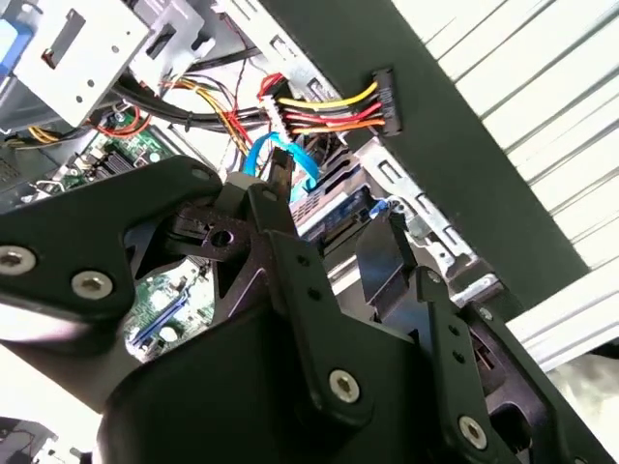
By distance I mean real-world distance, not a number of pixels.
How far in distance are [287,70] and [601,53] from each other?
0.286 m

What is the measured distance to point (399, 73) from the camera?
0.153 m

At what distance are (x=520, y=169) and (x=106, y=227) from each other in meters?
0.359

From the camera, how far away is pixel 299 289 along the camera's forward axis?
0.080 meters

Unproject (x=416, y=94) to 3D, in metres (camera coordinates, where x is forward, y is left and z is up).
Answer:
(0.156, -0.044, 0.056)

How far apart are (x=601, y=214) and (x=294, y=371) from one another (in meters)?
0.405

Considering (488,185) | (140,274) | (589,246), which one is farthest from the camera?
(589,246)

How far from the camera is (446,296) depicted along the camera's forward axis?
11.8cm

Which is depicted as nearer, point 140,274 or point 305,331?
point 305,331

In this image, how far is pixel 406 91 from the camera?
156 millimetres

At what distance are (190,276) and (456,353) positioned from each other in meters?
0.346

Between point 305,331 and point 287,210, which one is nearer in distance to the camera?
point 305,331

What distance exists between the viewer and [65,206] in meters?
0.075

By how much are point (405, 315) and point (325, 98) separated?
0.327 feet

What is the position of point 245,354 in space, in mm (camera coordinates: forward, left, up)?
(69, 11, -22)

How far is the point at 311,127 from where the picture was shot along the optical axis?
0.162m

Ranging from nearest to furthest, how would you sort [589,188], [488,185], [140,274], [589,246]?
1. [140,274]
2. [488,185]
3. [589,188]
4. [589,246]

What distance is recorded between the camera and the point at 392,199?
19.2 cm

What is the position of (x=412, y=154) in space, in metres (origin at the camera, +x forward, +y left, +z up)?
(0.167, -0.046, 0.033)

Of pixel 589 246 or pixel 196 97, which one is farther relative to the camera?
pixel 589 246

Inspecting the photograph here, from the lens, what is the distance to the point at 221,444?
0.054 meters

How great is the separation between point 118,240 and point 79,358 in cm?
2.2

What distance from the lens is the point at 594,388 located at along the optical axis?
0.414 meters
